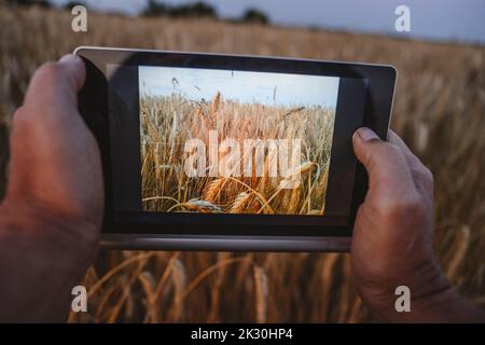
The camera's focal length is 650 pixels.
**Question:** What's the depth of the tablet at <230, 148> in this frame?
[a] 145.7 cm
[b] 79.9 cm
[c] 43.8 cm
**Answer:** [c] 43.8 cm

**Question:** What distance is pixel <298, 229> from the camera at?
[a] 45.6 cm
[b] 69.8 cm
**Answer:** [a] 45.6 cm

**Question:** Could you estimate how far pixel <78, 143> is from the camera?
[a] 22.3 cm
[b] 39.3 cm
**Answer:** [b] 39.3 cm

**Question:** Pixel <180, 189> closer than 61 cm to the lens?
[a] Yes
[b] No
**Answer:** [a] Yes

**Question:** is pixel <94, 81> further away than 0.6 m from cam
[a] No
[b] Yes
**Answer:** [a] No

